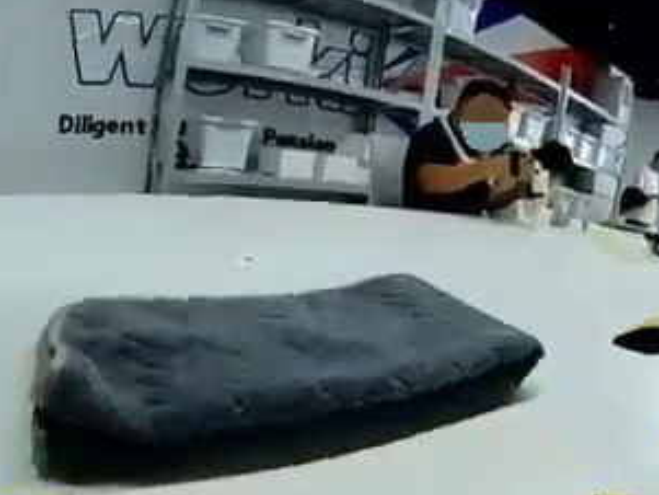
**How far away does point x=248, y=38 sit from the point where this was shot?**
229 cm

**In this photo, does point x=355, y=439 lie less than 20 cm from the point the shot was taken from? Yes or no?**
no

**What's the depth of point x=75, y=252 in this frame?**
53 cm

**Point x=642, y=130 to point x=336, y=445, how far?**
694 cm

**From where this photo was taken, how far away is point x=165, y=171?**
209 cm

